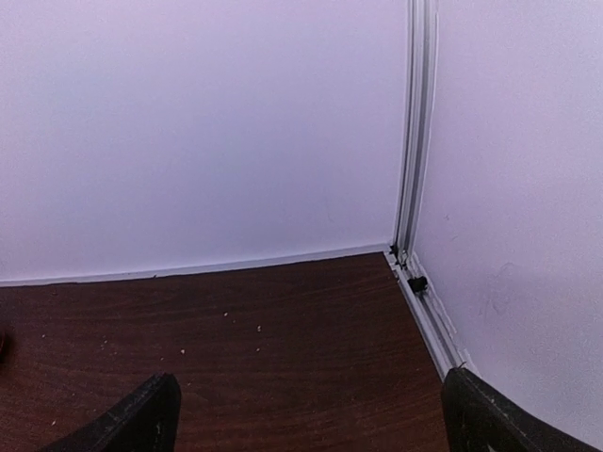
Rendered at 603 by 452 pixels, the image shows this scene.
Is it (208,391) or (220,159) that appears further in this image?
(220,159)

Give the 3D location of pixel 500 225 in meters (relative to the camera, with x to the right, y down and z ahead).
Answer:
(0.215, 0.002, 0.309)

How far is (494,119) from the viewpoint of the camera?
11.65 inches

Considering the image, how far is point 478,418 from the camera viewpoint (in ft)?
0.227

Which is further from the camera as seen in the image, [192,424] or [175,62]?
[175,62]

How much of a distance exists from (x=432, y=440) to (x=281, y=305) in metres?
0.282

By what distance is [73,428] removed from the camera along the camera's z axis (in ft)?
0.901

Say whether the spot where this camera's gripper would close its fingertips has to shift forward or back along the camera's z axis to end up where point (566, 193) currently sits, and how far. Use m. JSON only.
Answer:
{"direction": "forward", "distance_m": 0.115}

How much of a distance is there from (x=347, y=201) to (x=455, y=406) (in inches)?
18.08

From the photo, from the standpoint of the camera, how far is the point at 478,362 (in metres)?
0.354

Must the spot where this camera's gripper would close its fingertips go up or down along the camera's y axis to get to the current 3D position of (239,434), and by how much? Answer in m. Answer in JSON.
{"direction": "down", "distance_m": 0.180}

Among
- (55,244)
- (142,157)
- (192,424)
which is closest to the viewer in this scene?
(192,424)

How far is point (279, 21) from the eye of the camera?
14.63 inches

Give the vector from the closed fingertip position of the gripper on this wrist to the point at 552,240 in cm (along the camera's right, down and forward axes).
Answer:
(22.0, -3.9, 13.7)

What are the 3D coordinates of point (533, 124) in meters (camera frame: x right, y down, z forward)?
(0.212, -0.092, 0.236)

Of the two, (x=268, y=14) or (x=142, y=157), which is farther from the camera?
(x=142, y=157)

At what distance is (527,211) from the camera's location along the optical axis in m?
0.262

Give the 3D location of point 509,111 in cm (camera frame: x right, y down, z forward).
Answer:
(20.8, -11.5, 26.9)

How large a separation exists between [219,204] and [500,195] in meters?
0.405

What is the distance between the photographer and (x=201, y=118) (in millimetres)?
428

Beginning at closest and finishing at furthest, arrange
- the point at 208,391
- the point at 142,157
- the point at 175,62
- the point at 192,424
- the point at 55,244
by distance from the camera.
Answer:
the point at 192,424 → the point at 208,391 → the point at 175,62 → the point at 142,157 → the point at 55,244

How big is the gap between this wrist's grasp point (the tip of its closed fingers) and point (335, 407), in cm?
28.1

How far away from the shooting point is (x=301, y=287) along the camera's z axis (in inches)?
19.41

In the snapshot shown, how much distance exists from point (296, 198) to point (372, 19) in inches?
11.90

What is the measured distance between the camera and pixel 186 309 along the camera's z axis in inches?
18.10

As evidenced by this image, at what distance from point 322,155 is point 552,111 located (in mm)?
335

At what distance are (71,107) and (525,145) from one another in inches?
23.57
